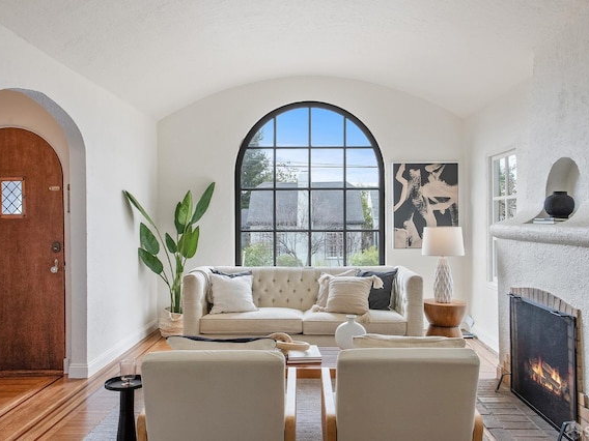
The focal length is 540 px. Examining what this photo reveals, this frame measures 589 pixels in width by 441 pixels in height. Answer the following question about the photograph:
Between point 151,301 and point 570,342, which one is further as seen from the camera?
point 151,301

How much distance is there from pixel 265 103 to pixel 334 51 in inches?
56.9

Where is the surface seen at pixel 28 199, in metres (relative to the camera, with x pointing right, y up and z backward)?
(-2.31, 0.18, -4.76)

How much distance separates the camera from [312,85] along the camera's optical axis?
6.63 m

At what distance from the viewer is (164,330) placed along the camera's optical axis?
607 cm

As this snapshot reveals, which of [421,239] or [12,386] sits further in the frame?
[421,239]

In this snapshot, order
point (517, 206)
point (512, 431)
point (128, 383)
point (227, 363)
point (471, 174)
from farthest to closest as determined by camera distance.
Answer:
point (471, 174), point (517, 206), point (512, 431), point (128, 383), point (227, 363)

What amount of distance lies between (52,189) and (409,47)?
3.41m

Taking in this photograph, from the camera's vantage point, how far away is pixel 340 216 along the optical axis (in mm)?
6718

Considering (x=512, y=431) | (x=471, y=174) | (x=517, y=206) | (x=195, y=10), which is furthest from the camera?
(x=471, y=174)

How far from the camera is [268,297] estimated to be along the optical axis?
216 inches

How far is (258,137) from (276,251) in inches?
56.3

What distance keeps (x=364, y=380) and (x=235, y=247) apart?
463 cm

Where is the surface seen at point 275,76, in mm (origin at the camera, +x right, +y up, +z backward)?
(-228, 1725, -6481)

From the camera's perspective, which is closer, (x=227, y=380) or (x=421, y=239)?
(x=227, y=380)

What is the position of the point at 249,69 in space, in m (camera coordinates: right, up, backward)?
(-0.50, 1.66, -5.99)

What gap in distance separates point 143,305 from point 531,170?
14.0 feet

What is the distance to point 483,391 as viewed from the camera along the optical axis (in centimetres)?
399

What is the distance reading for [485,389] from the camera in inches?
159

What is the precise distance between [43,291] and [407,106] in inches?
176

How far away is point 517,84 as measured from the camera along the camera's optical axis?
4.93 m

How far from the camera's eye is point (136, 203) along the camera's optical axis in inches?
223

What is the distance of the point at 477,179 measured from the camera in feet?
19.9
